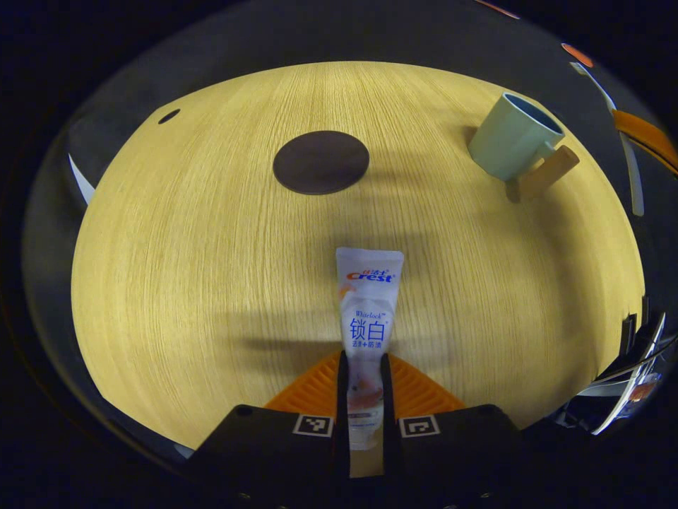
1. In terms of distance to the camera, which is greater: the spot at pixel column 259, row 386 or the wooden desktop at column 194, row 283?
the wooden desktop at column 194, row 283
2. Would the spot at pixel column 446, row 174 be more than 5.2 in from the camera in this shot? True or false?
true
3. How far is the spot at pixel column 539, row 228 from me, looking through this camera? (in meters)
0.191 m
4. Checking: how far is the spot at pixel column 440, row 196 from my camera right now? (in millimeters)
204 mm
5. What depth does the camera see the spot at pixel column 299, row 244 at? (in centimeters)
19.5 cm
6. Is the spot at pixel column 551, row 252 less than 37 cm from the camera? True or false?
true
